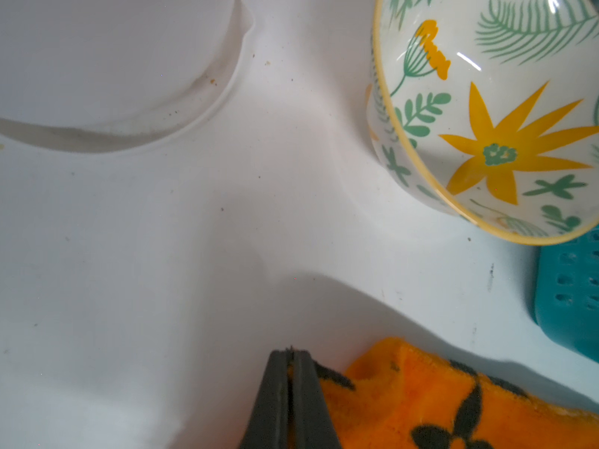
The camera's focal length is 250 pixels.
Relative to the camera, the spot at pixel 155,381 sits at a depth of 0.100 meters.
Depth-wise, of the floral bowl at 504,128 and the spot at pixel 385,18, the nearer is the spot at pixel 385,18.
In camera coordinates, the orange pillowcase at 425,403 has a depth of 0.117 meters.
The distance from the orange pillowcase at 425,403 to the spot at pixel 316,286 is 0.070 meters.
